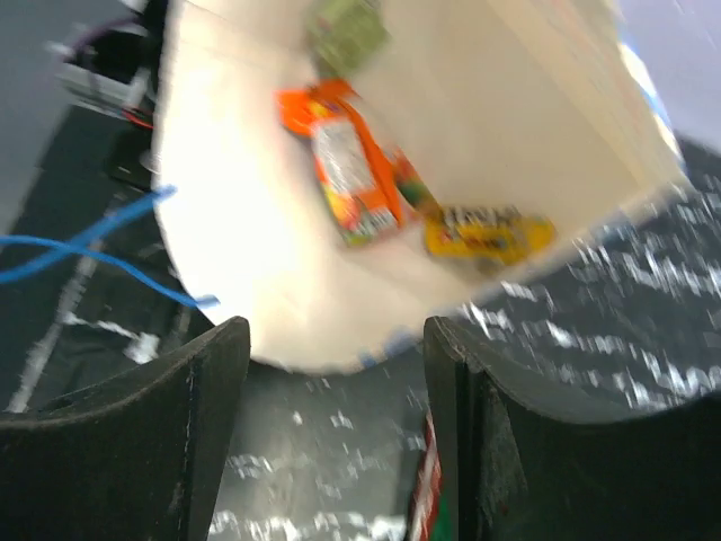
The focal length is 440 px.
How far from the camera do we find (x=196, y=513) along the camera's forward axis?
0.323ft

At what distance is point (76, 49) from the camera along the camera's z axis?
37.0 centimetres

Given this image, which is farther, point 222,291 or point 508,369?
point 222,291

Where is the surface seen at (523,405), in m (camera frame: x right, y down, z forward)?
(0.027, 0.021, 0.072)

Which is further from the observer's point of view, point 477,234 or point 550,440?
point 477,234

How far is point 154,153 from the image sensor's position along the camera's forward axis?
1.171ft

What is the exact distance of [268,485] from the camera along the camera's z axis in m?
0.304

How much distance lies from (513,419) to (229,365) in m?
0.081

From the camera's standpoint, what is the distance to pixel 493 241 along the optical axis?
415mm

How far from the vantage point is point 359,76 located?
0.434 m

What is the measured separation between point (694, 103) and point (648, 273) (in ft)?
1.043

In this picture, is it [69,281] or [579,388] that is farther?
[579,388]

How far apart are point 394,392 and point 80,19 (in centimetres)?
41.9

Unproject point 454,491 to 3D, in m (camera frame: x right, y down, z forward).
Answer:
(0.024, 0.055, 0.112)

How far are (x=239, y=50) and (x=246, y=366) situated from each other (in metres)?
0.249

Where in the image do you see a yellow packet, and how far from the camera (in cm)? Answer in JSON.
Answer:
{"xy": [490, 234], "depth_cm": 41.5}

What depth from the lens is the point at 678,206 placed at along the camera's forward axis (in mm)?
602

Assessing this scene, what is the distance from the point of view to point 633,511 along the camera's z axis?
4.8 centimetres

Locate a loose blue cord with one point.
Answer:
(101, 254)
